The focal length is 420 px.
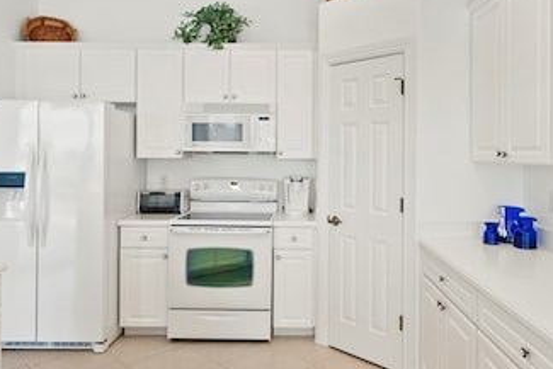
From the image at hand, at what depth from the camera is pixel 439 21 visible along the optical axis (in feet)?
8.16

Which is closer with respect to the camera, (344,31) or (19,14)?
(344,31)

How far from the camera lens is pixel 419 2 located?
2.47 m

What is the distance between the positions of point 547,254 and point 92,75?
140 inches

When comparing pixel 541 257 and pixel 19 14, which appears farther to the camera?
pixel 19 14

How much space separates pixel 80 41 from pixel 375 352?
3630mm

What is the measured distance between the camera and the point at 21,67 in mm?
3662

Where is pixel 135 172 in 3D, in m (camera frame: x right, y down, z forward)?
(-1.22, -0.12, 3.78)

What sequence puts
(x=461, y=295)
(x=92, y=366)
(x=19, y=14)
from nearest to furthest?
(x=461, y=295)
(x=92, y=366)
(x=19, y=14)

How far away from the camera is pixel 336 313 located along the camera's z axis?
10.3 feet

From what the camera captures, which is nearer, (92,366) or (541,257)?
(541,257)

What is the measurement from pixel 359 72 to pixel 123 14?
7.85 ft

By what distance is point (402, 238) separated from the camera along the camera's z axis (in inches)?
106

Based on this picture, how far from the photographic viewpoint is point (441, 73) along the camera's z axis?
251cm

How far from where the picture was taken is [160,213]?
3.75 m

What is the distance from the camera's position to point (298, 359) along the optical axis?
119 inches

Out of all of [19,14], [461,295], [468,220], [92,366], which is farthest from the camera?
[19,14]

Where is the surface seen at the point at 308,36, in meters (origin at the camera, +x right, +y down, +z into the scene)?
(0.31, -1.38, 3.78)

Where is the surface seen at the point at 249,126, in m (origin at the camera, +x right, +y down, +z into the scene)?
(-0.21, -0.50, 3.49)

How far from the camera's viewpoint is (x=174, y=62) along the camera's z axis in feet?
11.7

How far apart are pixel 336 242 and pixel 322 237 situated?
12cm

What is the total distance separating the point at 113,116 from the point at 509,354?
9.80 ft

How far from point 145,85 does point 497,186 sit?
2835mm
